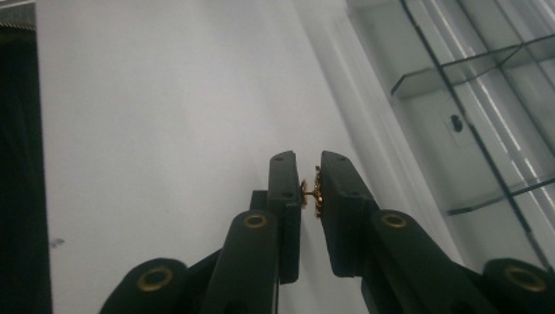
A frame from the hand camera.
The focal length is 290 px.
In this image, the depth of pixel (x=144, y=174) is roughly 5 inches.
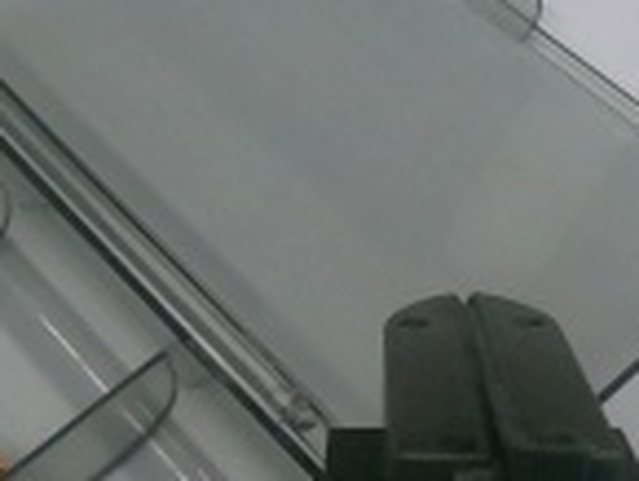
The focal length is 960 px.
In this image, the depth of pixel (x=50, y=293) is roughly 8 inches.
